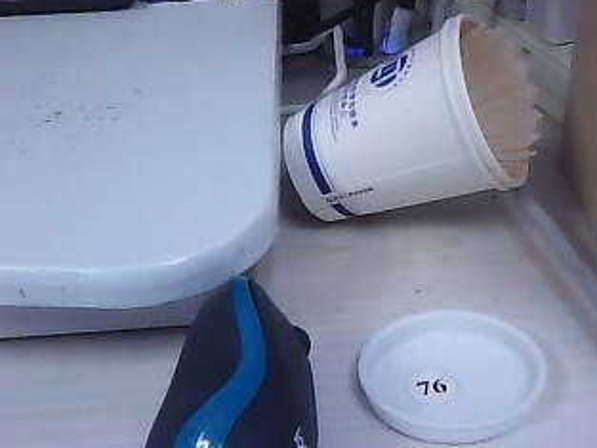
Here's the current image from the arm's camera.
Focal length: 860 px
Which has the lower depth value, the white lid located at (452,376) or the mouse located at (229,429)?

mouse

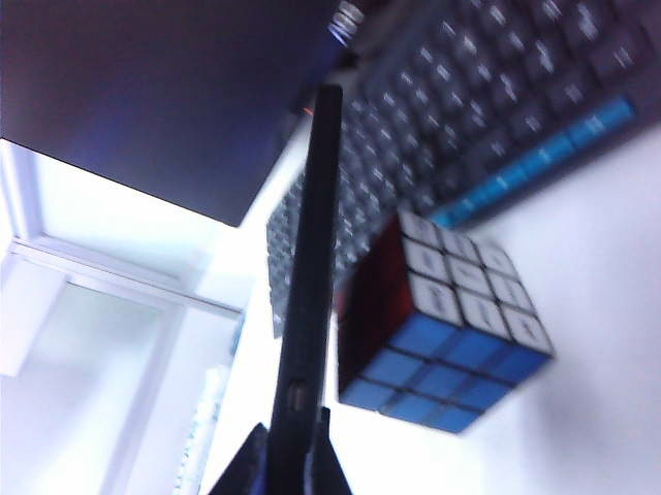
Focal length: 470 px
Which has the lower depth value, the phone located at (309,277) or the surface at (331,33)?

phone located at (309,277)

